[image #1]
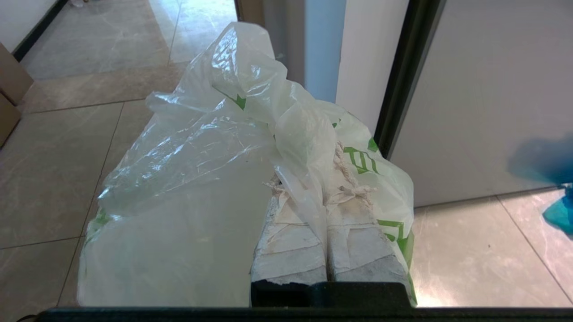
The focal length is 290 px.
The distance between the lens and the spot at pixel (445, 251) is 0.750 m.
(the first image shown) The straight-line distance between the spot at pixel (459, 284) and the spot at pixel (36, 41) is 2.219 m.
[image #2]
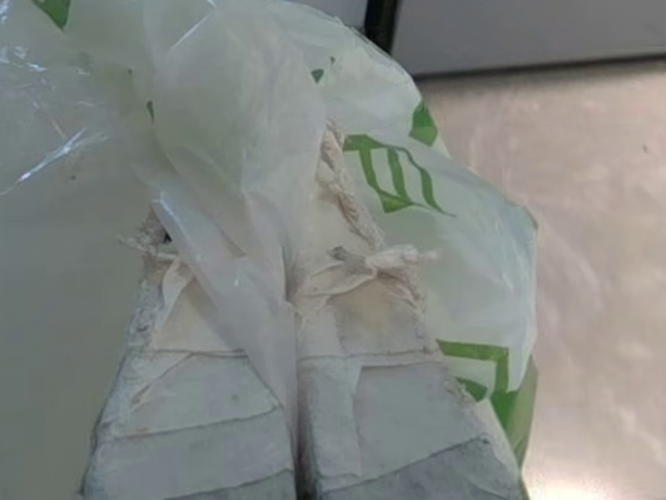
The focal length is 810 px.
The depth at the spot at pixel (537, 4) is 0.983 m.
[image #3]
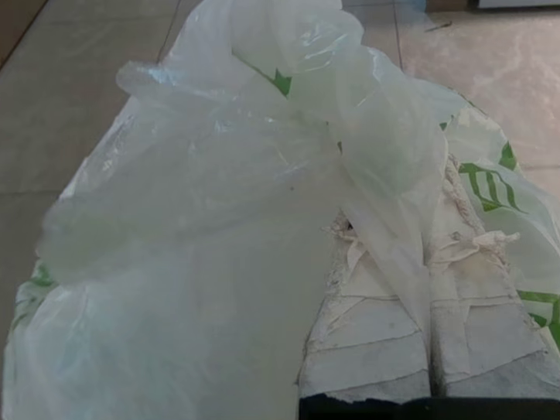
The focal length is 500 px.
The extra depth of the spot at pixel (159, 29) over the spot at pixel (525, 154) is 0.465 m.
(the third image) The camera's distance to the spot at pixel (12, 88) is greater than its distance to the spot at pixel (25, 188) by 0.222 m.
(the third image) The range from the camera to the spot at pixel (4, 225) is 1.040 m.
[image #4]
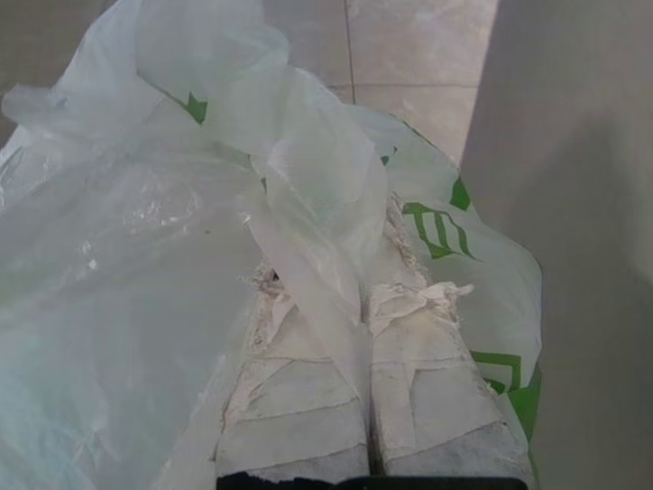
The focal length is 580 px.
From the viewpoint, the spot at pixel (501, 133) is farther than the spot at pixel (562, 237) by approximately 0.106 m.
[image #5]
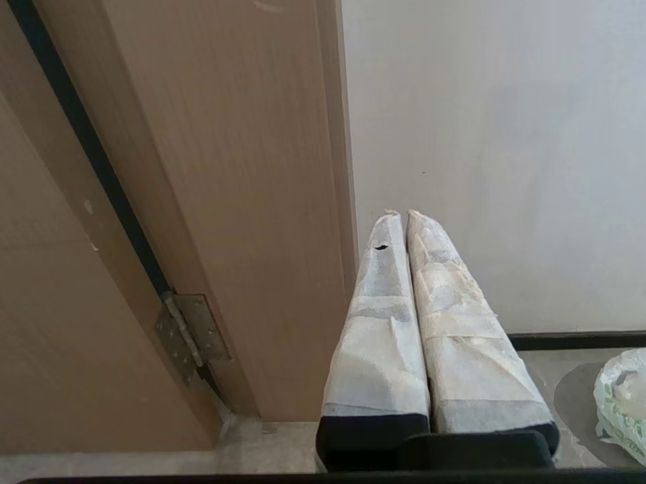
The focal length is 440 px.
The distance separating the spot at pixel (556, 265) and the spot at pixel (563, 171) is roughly 0.195 m.
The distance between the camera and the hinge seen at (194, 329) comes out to 0.669 m.
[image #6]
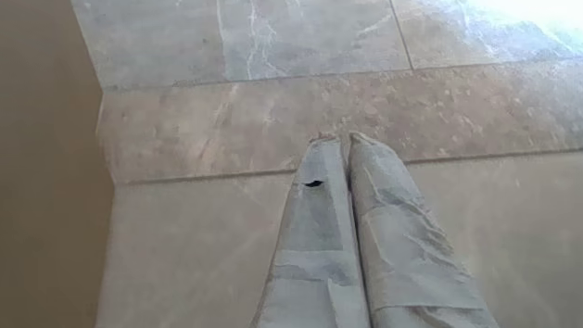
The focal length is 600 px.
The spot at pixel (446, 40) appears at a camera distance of 1.270 m.
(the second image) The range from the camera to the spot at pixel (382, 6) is 0.949 m.
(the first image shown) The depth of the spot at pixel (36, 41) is 1.574 m.
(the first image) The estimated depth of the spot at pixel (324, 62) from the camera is 0.567 m.
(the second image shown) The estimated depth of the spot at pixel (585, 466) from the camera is 0.802 m.
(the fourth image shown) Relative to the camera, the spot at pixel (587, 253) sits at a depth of 0.305 m.
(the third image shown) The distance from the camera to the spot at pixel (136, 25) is 1.419 m.
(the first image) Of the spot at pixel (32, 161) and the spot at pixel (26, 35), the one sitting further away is the spot at pixel (26, 35).
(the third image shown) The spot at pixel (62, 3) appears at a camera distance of 1.549 m.
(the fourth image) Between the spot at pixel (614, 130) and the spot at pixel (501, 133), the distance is 0.171 m.
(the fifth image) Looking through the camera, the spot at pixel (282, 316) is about 0.618 m away.
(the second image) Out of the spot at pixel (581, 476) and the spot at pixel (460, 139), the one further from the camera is the spot at pixel (460, 139).
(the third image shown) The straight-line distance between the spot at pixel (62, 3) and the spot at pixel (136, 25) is 0.293 m.
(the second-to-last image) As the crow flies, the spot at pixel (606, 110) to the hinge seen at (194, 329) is 0.657 m.
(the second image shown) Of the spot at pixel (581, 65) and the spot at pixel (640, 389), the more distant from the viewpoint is the spot at pixel (581, 65).
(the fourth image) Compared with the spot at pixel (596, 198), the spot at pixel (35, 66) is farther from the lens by 0.978 m.
